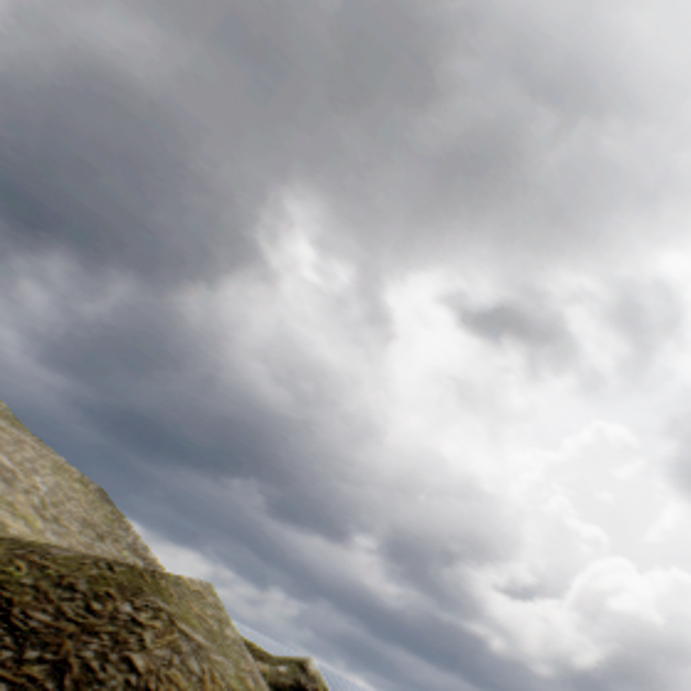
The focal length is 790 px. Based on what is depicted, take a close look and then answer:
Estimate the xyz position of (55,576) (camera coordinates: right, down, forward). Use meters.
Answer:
(-12.60, 10.83, 37.84)

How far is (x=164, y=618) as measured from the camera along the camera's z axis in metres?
37.5

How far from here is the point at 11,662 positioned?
31434mm

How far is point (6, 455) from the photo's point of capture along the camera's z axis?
221 ft

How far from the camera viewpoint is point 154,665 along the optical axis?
34.5 meters

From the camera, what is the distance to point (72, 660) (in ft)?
107

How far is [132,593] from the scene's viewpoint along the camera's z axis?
3834cm

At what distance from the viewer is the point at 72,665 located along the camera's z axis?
106ft

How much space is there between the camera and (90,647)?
3379cm

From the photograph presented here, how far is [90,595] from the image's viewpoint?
122 feet
